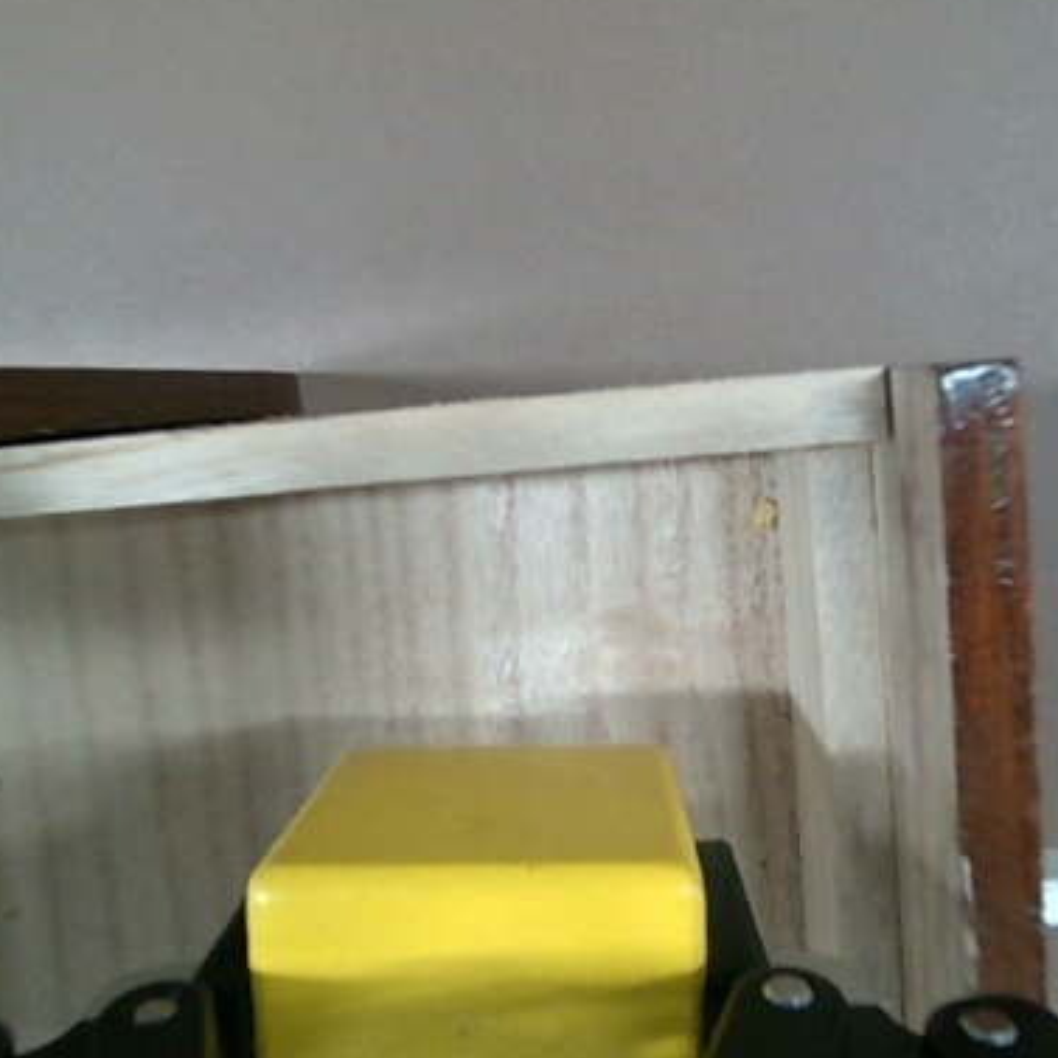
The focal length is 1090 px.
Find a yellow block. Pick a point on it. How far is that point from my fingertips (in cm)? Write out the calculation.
Where the fingertips would meet: pixel (499, 896), depth ≈ 16.4 cm
Yellow block: pixel (481, 919), depth ≈ 12.5 cm
Ahead = object depth − fingertip depth = 12.5 − 16.4 = -3.9 cm
Right of the fingertips ≈ 0.0 cm
Down from the fingertips ≈ -1.2 cm
Total distance = √(ahead² + right² + down²) = √((-3.9)² + 0.0² + (-1.2)²) = 4.1 cm
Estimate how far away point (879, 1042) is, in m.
0.11
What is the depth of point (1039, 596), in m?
0.30
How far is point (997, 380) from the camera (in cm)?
11.6
